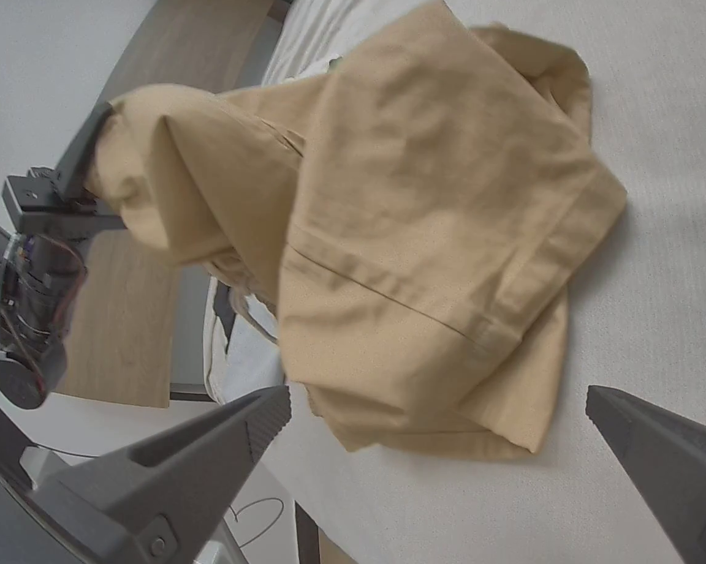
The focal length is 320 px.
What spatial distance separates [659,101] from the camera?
0.090 metres

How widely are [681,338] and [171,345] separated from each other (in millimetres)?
1014

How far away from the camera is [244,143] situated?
17.8 cm

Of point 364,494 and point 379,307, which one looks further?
point 364,494

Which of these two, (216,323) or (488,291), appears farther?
(216,323)

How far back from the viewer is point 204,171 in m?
0.178

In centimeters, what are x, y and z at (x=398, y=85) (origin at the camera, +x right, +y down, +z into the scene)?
(1.8, -9.4, 13.5)

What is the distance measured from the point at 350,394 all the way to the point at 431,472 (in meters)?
0.108

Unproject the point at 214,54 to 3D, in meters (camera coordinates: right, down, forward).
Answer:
(-0.510, -0.728, 0.900)

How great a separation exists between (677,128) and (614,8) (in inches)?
3.82

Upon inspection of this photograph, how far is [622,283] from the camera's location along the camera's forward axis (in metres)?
0.112

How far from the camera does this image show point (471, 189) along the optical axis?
13.4cm

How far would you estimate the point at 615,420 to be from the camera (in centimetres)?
6.4

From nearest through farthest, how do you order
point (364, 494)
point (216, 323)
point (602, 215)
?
1. point (602, 215)
2. point (364, 494)
3. point (216, 323)

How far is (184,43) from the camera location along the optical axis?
2.792ft

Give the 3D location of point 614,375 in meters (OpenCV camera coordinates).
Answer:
(0.114, 0.048, 0.112)

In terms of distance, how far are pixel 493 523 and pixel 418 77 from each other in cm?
24.7

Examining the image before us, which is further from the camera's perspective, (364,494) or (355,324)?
(364,494)

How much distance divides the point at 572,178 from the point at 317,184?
0.398 ft

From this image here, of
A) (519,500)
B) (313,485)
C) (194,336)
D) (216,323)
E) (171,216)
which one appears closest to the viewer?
(519,500)

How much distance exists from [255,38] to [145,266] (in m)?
0.852

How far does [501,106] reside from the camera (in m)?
0.114

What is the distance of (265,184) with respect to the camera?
19.0 centimetres
